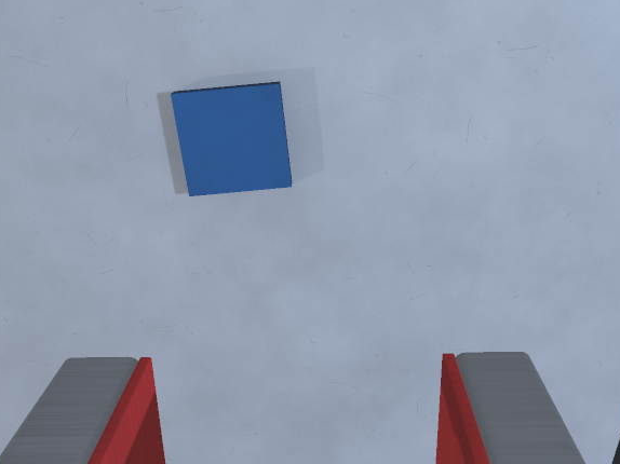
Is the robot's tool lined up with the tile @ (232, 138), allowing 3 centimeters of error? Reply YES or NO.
NO
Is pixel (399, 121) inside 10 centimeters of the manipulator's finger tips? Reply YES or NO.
NO
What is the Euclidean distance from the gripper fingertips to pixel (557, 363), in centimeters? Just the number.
29.7
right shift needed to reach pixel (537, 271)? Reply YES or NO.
YES
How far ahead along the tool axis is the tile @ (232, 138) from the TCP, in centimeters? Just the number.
21.0
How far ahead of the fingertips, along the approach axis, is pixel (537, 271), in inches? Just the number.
8.7
